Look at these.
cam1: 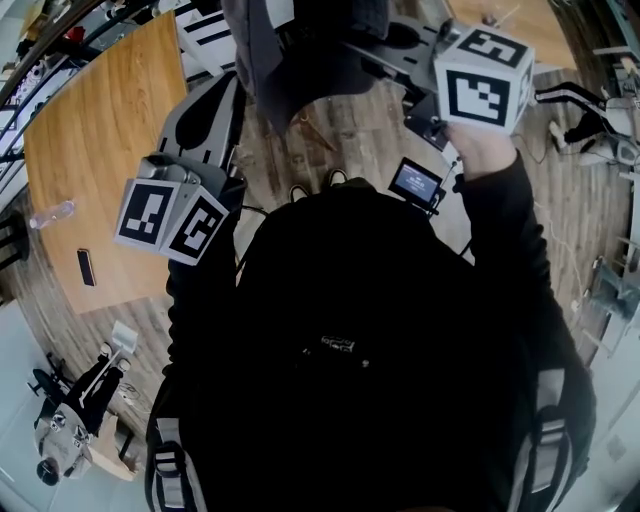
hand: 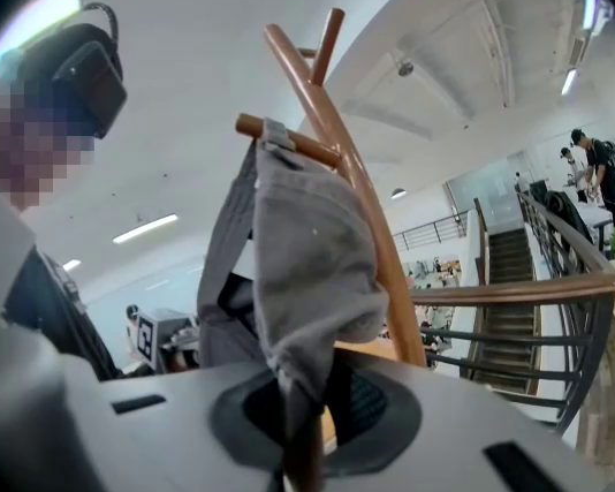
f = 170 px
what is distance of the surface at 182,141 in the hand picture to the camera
2.13 m
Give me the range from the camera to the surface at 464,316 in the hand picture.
2.41 m
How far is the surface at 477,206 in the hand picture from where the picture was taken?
3.89 m
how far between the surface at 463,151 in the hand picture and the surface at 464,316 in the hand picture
4.81 m
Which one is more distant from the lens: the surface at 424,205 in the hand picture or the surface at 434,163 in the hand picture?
the surface at 424,205 in the hand picture
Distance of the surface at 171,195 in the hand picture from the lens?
3.07 m
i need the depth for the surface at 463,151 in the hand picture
3.78 m
